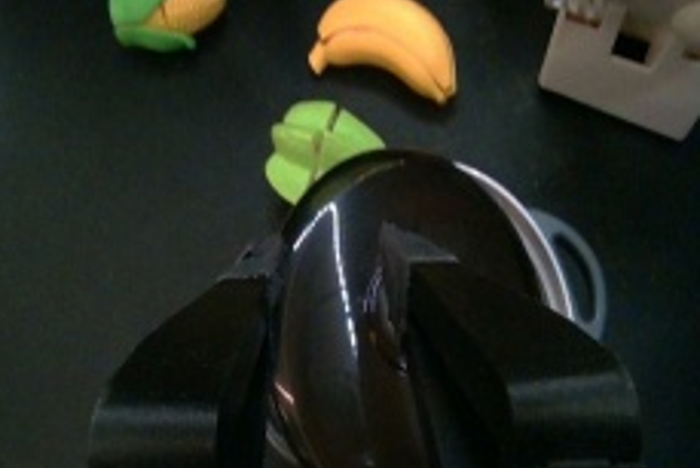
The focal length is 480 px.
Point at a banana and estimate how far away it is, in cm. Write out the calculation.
Pixel: (383, 29)
Edges: (318, 22), (454, 56)
Size in pixels = sqrt((454 - 318)**2 + (56 - 22)**2) = 140 px
Actual size ~ 8.3 cm
Distance = focal length * actual size / size in pixels = 480 * 8.3 / 140 = 28.5 cm
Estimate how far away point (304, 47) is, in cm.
31.3
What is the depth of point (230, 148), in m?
0.297
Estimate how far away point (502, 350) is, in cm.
8.0
